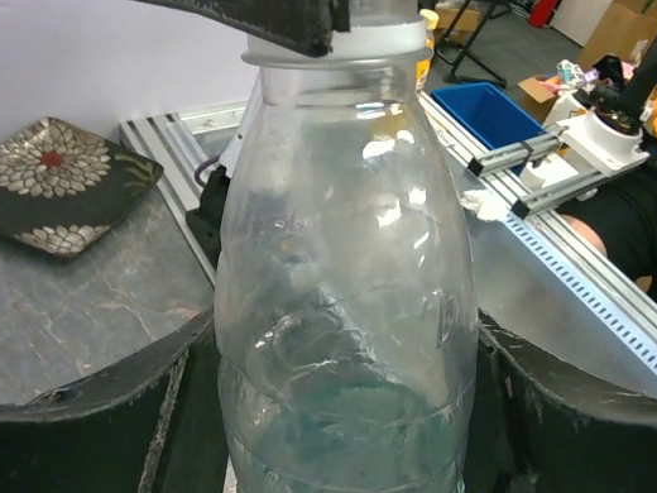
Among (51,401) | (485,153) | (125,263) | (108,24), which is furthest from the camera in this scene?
(485,153)

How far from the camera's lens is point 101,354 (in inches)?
20.41

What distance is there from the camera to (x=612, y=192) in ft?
3.068

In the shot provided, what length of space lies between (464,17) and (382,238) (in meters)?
3.109

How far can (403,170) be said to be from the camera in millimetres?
88

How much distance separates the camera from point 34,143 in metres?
0.662

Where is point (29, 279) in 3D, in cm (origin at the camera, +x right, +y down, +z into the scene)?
(-32.7, 3.6, 55.4)

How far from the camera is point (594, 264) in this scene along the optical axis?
2.578 feet

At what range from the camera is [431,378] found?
91 millimetres

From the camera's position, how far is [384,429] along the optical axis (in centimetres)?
9.0

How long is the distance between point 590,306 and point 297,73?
0.761 m

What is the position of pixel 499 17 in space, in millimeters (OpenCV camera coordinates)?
(1274, -1707, 3559)

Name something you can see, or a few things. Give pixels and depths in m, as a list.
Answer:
- lifted greenish bottle (344,346): 0.087 m

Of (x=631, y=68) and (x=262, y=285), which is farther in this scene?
(x=631, y=68)

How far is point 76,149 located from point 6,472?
0.719 m

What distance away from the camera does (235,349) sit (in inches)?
3.76

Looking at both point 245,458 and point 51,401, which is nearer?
point 51,401

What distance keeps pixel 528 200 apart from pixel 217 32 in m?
0.561
